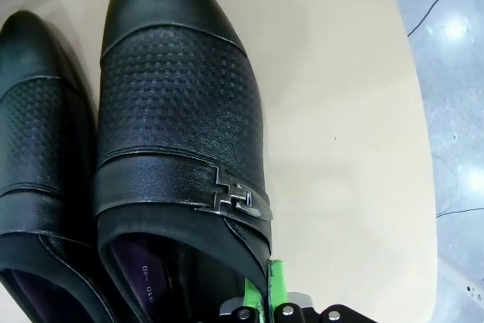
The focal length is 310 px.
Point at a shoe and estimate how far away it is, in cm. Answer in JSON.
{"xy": [182, 212], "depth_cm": 10.2}
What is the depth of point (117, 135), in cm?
11.0
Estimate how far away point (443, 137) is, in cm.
100.9
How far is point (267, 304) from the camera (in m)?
0.108
